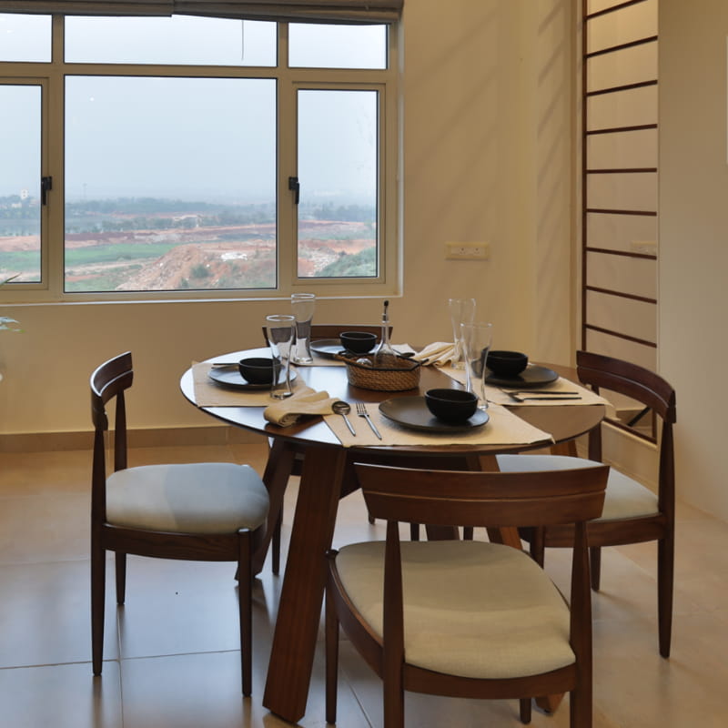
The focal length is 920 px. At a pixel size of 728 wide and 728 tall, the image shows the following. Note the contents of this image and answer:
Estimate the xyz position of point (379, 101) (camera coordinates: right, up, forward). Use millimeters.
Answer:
(85, 1397, 4918)

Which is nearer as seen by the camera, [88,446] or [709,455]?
[709,455]

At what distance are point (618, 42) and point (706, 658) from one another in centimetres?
308

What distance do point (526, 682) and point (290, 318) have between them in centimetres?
115

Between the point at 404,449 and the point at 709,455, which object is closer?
the point at 404,449

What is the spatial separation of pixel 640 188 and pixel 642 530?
2.60 meters

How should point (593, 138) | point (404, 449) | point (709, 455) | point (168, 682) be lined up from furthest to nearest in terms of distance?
point (593, 138) > point (709, 455) > point (168, 682) > point (404, 449)

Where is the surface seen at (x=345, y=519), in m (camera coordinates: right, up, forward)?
(-0.07, -0.61, 3.63)

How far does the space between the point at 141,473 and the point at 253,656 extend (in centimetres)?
59

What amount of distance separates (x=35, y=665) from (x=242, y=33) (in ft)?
11.2

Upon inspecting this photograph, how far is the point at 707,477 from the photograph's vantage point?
3670 mm

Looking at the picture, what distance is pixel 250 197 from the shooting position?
4.89 meters

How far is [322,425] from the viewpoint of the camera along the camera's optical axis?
2158mm

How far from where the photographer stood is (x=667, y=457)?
95.5 inches

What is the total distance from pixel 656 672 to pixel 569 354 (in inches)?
102

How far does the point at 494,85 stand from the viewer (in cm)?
484

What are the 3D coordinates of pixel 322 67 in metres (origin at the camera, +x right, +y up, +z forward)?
(-0.22, 1.55, 4.83)

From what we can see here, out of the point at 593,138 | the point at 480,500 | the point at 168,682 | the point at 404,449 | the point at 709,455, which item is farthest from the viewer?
the point at 593,138

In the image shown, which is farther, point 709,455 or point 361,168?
point 361,168

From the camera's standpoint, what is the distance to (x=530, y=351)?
4.90m

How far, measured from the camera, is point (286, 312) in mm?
4742

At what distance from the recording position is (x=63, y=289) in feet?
15.5

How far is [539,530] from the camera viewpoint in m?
2.32
